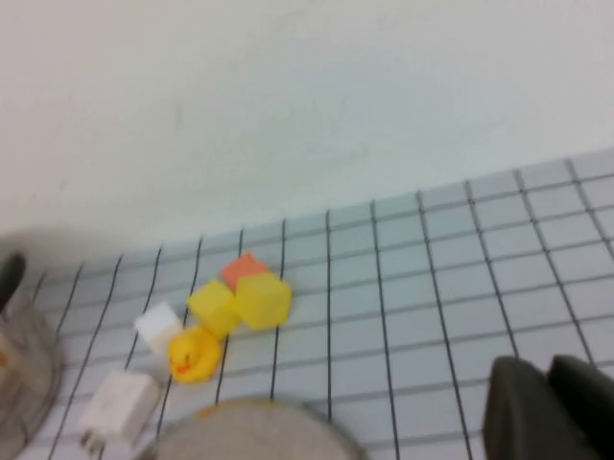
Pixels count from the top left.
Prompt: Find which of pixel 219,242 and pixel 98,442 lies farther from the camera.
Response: That would be pixel 219,242.

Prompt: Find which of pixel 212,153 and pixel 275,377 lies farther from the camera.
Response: That would be pixel 212,153.

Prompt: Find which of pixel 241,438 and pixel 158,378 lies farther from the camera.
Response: That would be pixel 158,378.

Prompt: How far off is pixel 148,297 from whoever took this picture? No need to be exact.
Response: Close to 641 mm.

